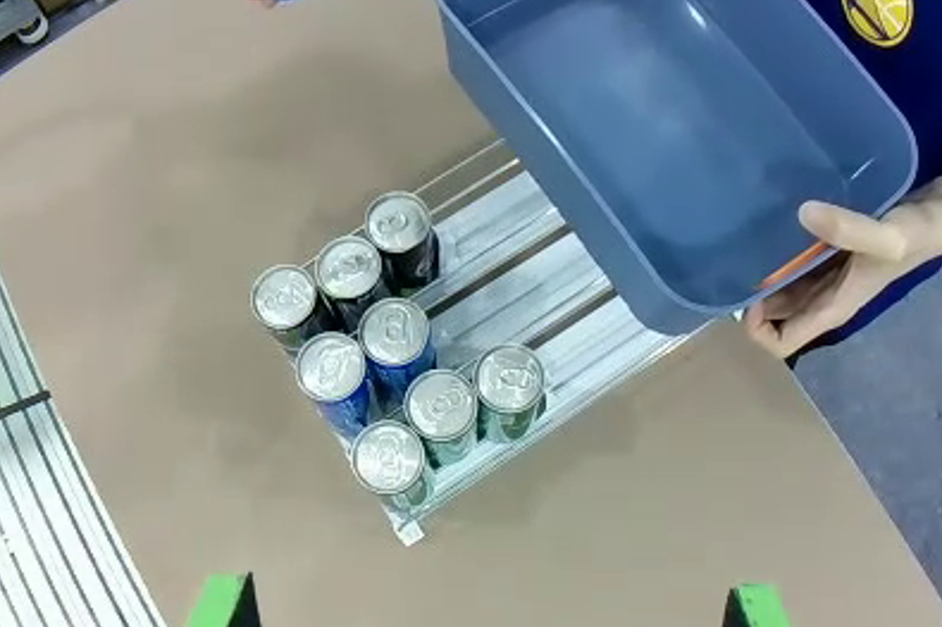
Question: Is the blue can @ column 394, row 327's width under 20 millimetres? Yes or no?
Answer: No

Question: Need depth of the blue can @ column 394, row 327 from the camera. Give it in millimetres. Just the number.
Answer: 621

